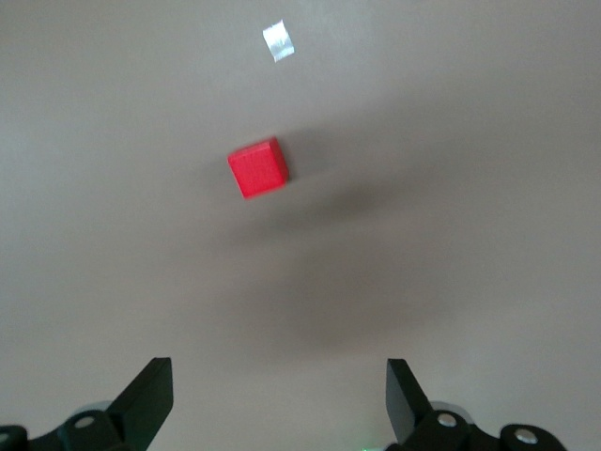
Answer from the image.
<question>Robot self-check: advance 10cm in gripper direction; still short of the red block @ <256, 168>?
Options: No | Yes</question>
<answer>Yes</answer>
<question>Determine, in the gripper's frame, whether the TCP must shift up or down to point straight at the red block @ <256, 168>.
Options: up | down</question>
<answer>up</answer>
